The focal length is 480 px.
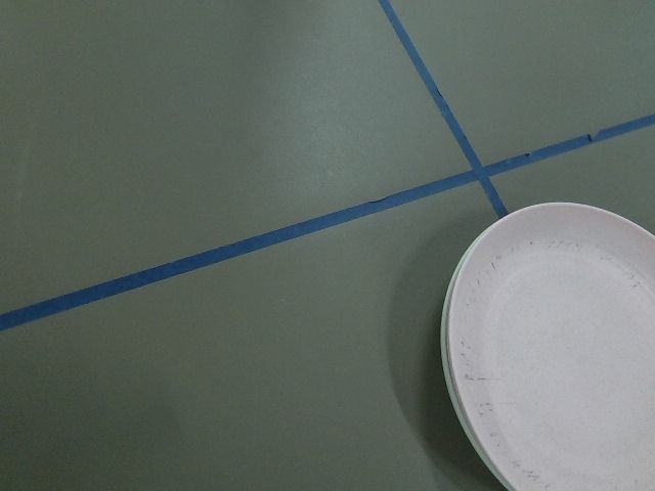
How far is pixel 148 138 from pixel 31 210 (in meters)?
0.092

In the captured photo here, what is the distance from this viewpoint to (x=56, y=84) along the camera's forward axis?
34.9 cm

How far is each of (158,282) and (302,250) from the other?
10.0 cm

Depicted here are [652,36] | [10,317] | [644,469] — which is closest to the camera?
[10,317]

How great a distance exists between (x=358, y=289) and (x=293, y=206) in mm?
79

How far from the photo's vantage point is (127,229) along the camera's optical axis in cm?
32.4

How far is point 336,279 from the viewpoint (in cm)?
34.0

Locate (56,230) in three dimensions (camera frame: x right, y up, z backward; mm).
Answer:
(-179, 12, -314)

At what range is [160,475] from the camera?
0.279 meters

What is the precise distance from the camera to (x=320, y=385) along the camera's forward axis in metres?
0.313

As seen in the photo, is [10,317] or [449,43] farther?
[449,43]

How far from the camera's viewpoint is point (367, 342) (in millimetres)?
329

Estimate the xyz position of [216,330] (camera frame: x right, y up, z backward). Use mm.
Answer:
(-73, -54, -313)

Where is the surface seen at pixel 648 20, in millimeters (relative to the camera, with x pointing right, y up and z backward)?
(344, 245, -507)

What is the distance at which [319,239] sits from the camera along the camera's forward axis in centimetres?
34.8

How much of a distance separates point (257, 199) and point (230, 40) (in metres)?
0.146

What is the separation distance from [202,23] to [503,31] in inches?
11.10

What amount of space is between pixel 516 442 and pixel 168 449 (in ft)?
0.722

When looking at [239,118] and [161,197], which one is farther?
[239,118]

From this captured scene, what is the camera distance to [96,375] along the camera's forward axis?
29.0 cm

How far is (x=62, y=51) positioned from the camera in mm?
359

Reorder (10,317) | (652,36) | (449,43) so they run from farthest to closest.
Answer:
1. (652,36)
2. (449,43)
3. (10,317)

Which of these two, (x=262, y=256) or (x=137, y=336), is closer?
(x=137, y=336)
